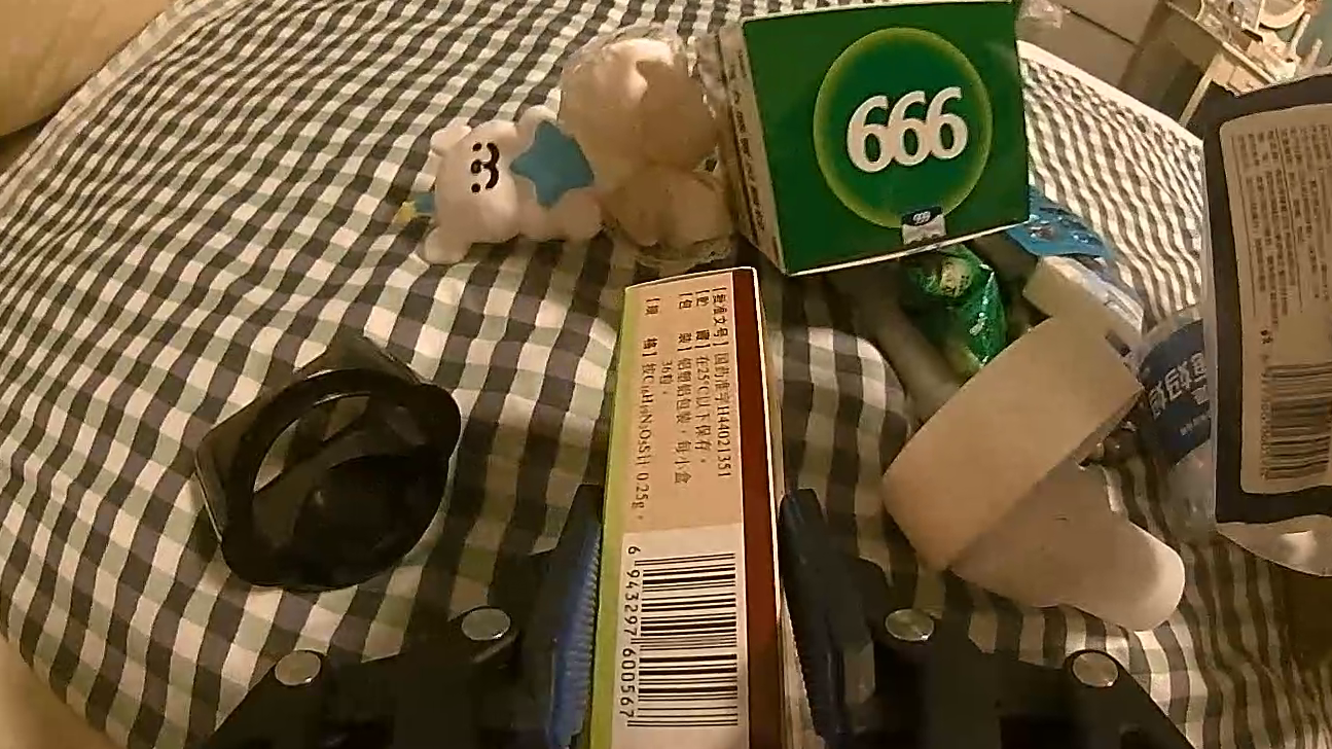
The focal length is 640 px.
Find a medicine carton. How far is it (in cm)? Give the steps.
Pixel: (693, 529)
Edge pixels: (605, 533), (775, 529)
Size in pixels = √((775 − 605)² + (533 − 529)²) = 170 px
Actual size ≈ 2.9 cm
Depth = focal length × actual size ÷ size in pixels = 640 × 2.9 ÷ 170 = 10.9 cm
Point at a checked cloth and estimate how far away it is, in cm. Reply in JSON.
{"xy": [202, 136], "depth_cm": 24.2}
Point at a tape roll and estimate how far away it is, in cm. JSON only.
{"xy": [1017, 455], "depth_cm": 13.3}
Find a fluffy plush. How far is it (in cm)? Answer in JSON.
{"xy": [644, 136], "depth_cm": 19.3}
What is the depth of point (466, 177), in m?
0.204
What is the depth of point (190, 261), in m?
0.193
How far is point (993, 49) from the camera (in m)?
0.162
